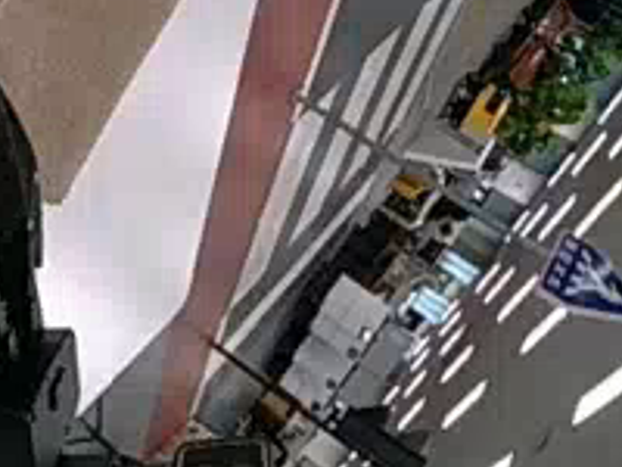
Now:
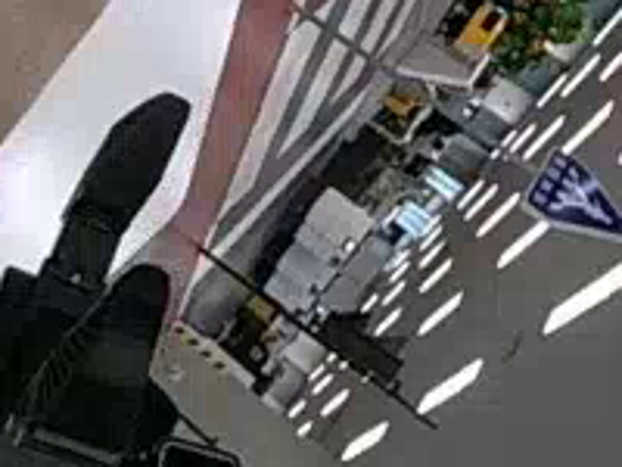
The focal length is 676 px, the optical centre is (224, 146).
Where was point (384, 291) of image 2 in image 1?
[405, 381]
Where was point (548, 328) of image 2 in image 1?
[578, 418]
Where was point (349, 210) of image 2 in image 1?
[364, 298]
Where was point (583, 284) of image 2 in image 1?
[609, 372]
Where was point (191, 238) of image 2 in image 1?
[202, 332]
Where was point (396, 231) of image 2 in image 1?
[414, 318]
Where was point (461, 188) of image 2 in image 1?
[478, 272]
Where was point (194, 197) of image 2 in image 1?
[203, 290]
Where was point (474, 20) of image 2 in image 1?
[477, 103]
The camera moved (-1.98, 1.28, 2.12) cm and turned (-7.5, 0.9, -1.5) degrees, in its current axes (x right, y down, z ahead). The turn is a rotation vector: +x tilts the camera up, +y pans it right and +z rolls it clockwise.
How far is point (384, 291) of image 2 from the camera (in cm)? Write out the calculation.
Match in image 1: (405, 381)
Lens distortion: small
With the camera's turn undone = (405, 381) rotated by (7.5, -0.9, 1.5) degrees = (383, 289)
Disparity in y = 289 − 291 = -2 px, too small to triangulate
Depth by eye ≈ 1059.1 cm
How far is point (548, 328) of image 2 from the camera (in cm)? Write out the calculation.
Match in image 1: (578, 418)
Lens distortion: small
With the camera's turn undone = (578, 418) rotated by (7.5, -0.9, 1.5) degrees = (544, 327)
Disparity in x = 544 − 548 = -4 px, too small to triangulate
Depth by eye ≈ 533.3 cm
